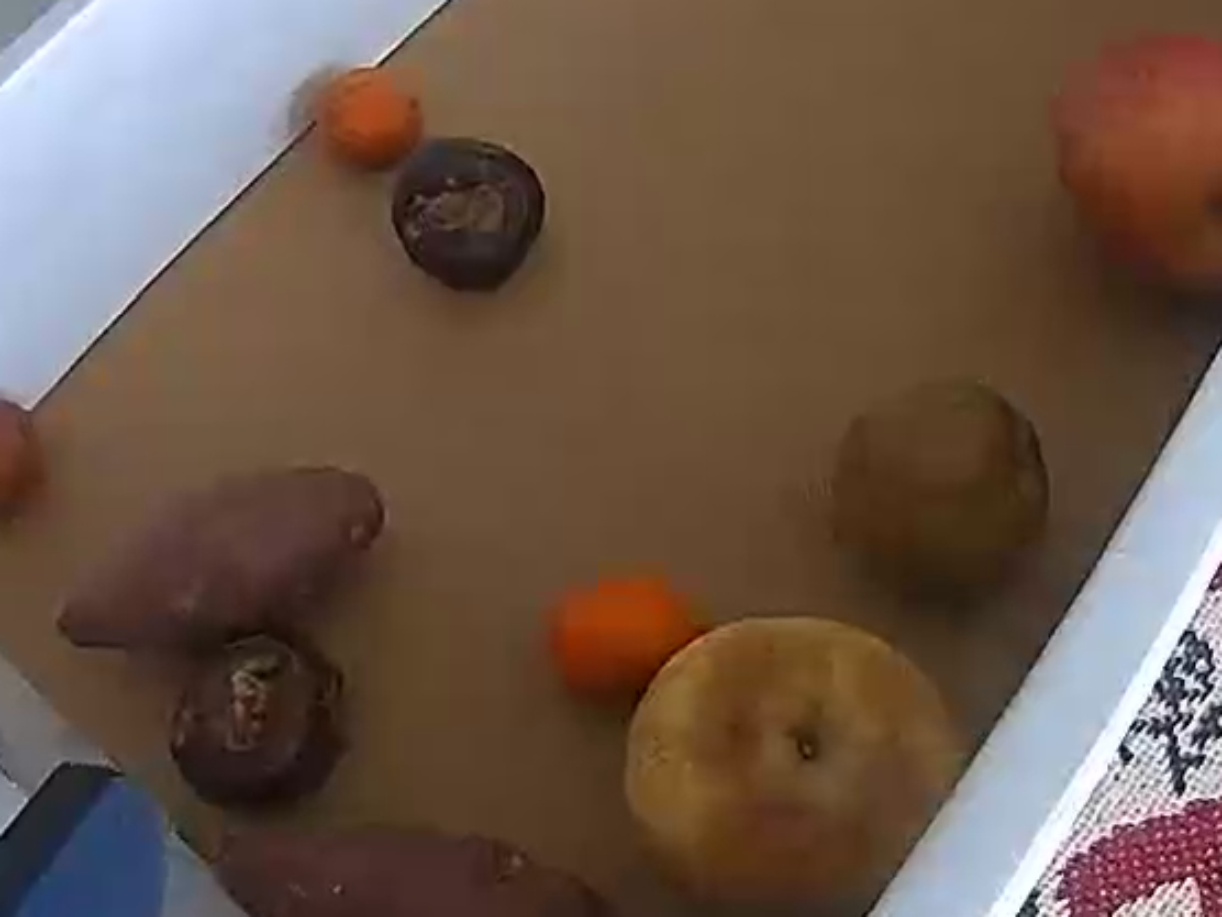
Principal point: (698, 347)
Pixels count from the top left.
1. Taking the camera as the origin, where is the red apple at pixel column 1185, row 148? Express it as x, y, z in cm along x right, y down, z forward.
[11.0, -5.7, 30.5]
